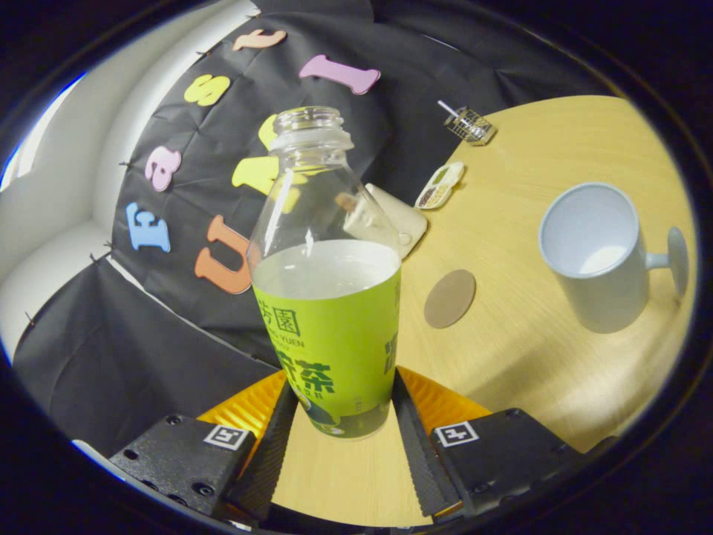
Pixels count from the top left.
- lens-to-round brown coaster @ x=450, y=298 distance (inches): 13.3
- the small oval dish @ x=440, y=186 or the bottle @ x=327, y=298 farther away: small oval dish
- front-most of the spot at x=426, y=150, the spot at x=363, y=380: spot at x=363, y=380
